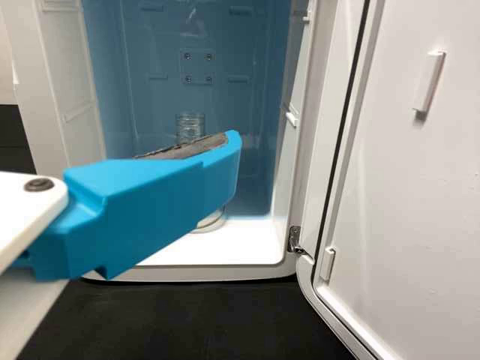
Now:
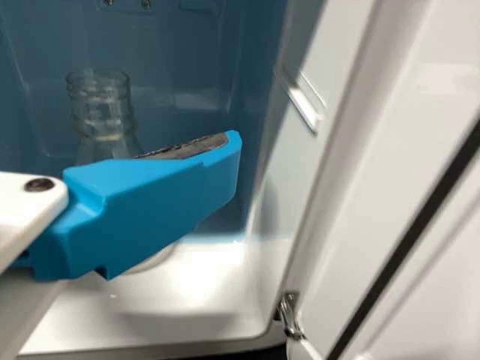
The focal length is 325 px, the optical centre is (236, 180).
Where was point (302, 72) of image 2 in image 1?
[290, 102]
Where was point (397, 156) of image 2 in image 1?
[325, 129]
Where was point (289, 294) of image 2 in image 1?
[293, 229]
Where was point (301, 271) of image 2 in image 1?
[298, 209]
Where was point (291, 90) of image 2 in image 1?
[287, 113]
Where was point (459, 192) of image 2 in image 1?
[344, 136]
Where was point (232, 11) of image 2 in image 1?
[259, 80]
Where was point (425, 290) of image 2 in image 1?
[346, 190]
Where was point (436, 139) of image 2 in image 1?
[335, 118]
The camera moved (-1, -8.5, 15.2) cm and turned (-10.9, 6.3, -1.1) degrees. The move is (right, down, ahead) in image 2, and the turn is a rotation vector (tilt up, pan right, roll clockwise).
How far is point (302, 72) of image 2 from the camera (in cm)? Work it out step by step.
Match in image 1: (290, 102)
Lens distortion: small
With the camera's turn undone = (290, 102) rotated by (10.9, -6.3, 1.1) degrees = (258, 35)
Parallax in x = 258 − 302 = -44 px
Pixels from centre = 258 − 236 = 22 px
Depth = (focal length × move right − pixels from centre × move ahead) / parallax = (325 × (-1) − 22 × 15.2) / (-44) = (-325 − 334.4) / (-44) = -659.4 / (-44) = 15.0 cm
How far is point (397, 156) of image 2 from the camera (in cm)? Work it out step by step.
Match in image 1: (325, 129)
Lens distortion: small
With the camera's turn undone = (325, 129) rotated by (10.9, -6.3, 1.1) degrees = (292, 66)
Parallax in x = 292 − 397 = -105 px
Pixels from centre = 292 − 236 = 56 px
Depth = (focal length × move right − pixels from centre × move ahead) / parallax = (325 × (-1) − 56 × 15.2) / (-105) = (-325 − 851.2) / (-105) = -1176.2 / (-105) = 11.2 cm
